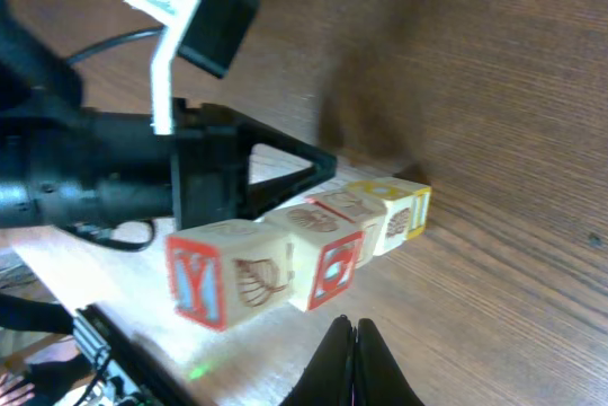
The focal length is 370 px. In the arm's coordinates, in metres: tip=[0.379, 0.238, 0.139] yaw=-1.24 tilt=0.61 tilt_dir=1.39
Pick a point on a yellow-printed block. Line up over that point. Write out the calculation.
Yellow-printed block: at (420, 191)
Spot straight below the gripper: (480, 230)
Offset right in the image ~ -0.030 m
Offset up in the image ~ 0.024 m
Image right, in the arm's axes = (cos(yaw), sin(yaw)) = (cos(-1.24), sin(-1.24)) = (0.325, -0.946)
Image up, in the arm's axes = (-sin(yaw), cos(yaw)) = (0.946, 0.325)
Move = offset right * image right + offset up * image up = -0.030 * (0.325, -0.946) + 0.024 * (0.946, 0.325) = (0.013, 0.036) m
Target = tip + move = (0.379, 0.238) + (0.013, 0.036) = (0.392, 0.274) m
Length of the move = sqrt(0.013**2 + 0.036**2) = 0.038 m
Lined up already (within 0.02 m)? 0.038 >= 0.02, so no
